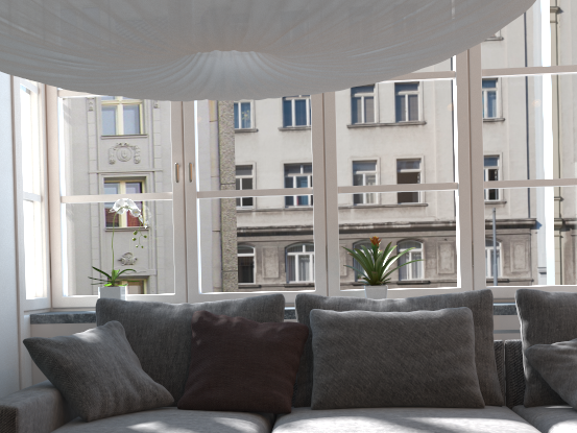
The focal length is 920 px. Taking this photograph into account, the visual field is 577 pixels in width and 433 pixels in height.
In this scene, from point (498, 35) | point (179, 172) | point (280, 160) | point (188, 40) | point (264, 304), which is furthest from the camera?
point (280, 160)

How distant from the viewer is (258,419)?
3.45 metres

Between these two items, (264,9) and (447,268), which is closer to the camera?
(264,9)

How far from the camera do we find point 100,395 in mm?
3383

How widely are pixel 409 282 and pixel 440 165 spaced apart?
24.5 ft

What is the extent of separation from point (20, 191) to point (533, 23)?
55736 mm

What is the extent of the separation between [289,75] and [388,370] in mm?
1635

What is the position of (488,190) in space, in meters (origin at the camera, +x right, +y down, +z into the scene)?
(12.03, -1.51, 57.01)

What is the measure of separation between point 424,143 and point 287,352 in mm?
55764

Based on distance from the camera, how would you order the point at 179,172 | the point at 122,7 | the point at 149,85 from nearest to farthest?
the point at 122,7 → the point at 149,85 → the point at 179,172

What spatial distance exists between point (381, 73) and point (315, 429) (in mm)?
1369

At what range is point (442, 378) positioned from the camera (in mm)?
3556

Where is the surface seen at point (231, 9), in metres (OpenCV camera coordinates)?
(-0.11, -0.38, 1.75)

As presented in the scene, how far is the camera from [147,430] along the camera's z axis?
3.09m

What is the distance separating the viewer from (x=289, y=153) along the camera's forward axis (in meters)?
61.2

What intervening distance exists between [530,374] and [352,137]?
56706mm

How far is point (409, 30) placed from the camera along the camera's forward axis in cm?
197

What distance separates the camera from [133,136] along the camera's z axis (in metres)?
62.5

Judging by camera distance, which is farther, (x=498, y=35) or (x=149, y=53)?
(x=498, y=35)

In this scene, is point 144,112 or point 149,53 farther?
point 144,112

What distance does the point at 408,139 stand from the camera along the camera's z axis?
193 feet

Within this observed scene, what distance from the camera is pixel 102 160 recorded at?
62.9 metres

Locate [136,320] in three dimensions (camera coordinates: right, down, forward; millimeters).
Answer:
(-646, 442, 3862)
